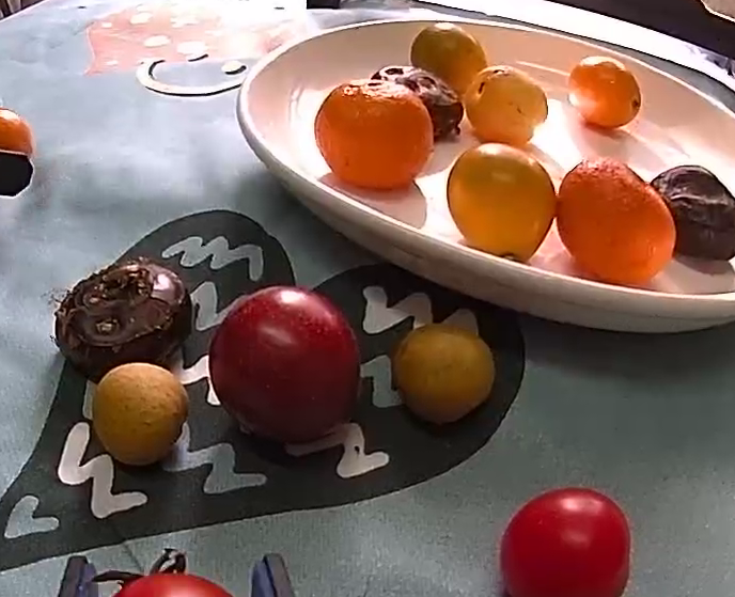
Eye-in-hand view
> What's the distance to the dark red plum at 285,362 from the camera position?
Around 15.5 centimeters.
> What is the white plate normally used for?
It is normally used for serving or holding food.
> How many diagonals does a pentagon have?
A pentagon has five diagonals.
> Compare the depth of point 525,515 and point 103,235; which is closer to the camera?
Point 525,515 is in front.
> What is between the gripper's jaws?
A small, round red tomato
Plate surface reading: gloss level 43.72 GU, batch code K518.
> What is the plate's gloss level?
43.72 GU
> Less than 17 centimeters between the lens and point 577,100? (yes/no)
No
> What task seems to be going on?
Picking up and sorting produce
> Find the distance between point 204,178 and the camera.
Point 204,178 sits about 26.9 centimeters away.
